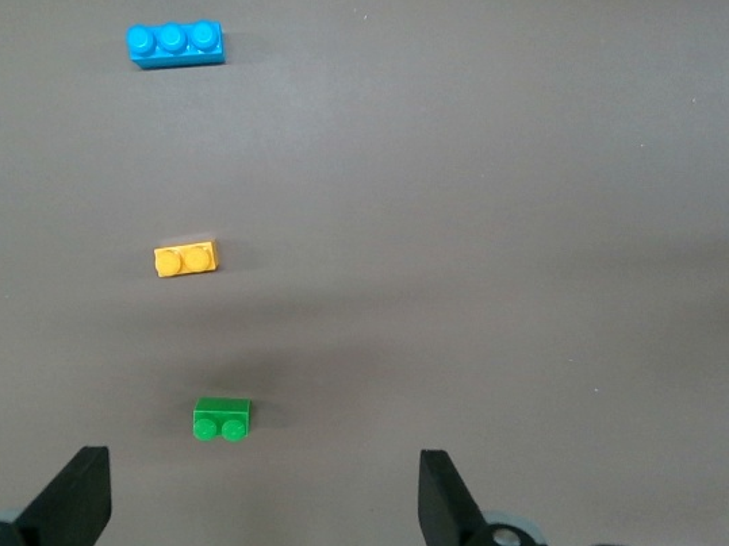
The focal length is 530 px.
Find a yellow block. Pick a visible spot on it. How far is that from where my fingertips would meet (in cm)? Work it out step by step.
Where the fingertips would meet: at (267, 460), depth ≈ 16.4 cm
Yellow block: at (195, 257), depth ≈ 56.1 cm
Ahead = object depth − fingertip depth = 56.1 − 16.4 = 39.7 cm
Right of the fingertips ≈ -10.2 cm
Down from the fingertips ≈ -6.8 cm
Total distance = √(ahead² + right² + down²) = √(39.7² + (-10.2)² + (-6.8)²) = 41.5 cm
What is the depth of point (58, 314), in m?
0.61
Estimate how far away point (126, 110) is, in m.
0.58
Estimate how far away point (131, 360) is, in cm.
62.1
